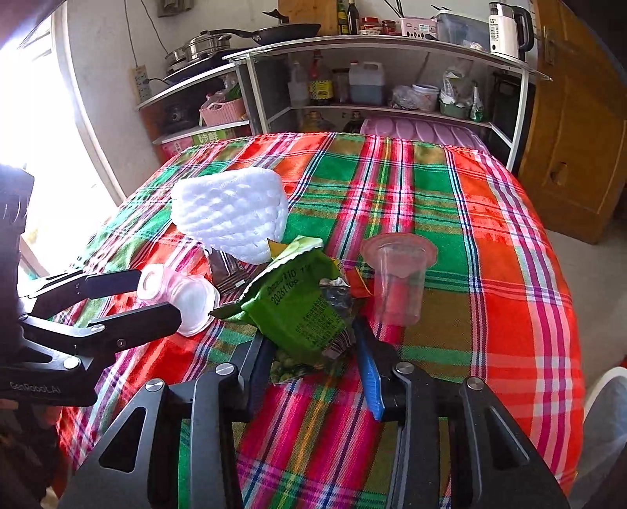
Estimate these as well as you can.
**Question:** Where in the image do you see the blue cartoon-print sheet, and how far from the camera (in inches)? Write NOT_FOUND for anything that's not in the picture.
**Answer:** NOT_FOUND

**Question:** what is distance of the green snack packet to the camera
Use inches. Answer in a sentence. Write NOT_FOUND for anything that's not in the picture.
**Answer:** I'd estimate 3.9 in.

